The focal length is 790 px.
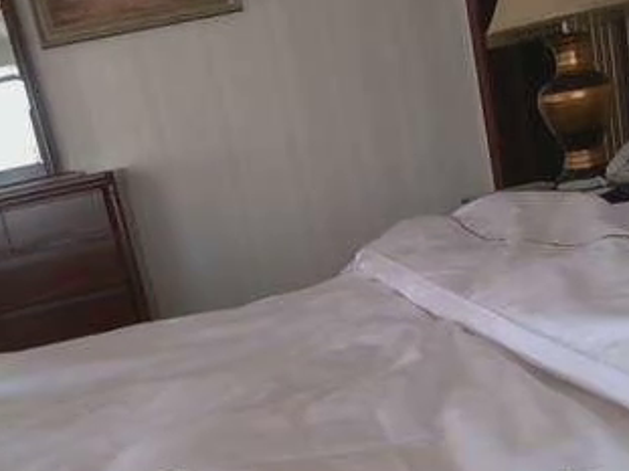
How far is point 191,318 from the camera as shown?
1409 mm

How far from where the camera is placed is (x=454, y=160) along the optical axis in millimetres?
3474

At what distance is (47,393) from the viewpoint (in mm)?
1018

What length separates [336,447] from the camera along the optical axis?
663mm

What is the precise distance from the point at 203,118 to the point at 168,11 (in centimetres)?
42.8

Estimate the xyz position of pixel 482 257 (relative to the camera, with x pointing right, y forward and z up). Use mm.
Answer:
(243, 1143, -33)

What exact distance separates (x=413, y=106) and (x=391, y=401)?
9.169ft

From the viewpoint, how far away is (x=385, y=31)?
132.64 inches

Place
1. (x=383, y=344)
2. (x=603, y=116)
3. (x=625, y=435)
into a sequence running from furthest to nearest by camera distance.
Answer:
(x=603, y=116) → (x=383, y=344) → (x=625, y=435)

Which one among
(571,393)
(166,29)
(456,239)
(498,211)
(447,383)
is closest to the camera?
(571,393)

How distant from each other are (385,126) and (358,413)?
109.07 inches

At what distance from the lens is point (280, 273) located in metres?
3.402

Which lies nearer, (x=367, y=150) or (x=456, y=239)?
(x=456, y=239)

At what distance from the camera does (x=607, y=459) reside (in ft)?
1.732

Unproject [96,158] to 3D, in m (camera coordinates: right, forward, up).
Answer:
(-0.869, 3.231, 0.302)

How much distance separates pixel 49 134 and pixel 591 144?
2.048 m

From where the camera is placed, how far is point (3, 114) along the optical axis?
3.123 metres

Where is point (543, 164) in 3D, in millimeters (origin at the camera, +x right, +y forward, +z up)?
(968, 3361, 297)

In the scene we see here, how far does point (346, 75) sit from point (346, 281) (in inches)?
81.28

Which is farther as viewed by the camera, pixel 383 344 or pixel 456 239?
pixel 456 239

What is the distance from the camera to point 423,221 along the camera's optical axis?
1.543 m

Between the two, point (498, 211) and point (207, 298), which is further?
point (207, 298)

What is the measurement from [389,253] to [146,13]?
2.183 m
